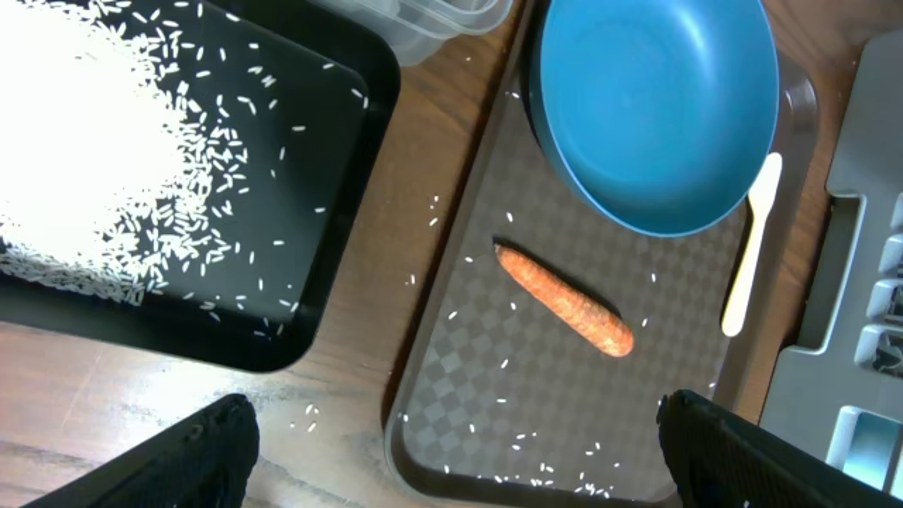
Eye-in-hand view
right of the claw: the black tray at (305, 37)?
No

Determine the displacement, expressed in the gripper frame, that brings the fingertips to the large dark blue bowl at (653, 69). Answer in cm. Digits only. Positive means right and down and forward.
[+15.2, -4.6, +30.5]

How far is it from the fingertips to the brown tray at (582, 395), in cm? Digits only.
28.1

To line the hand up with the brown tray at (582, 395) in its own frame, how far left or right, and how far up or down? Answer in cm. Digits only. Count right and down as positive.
[+9.7, +17.8]

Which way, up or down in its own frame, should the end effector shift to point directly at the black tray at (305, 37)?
up

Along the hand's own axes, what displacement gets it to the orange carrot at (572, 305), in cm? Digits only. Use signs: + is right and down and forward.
[+8.4, +10.4, +20.7]

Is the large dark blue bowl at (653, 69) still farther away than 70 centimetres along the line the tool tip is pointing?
No

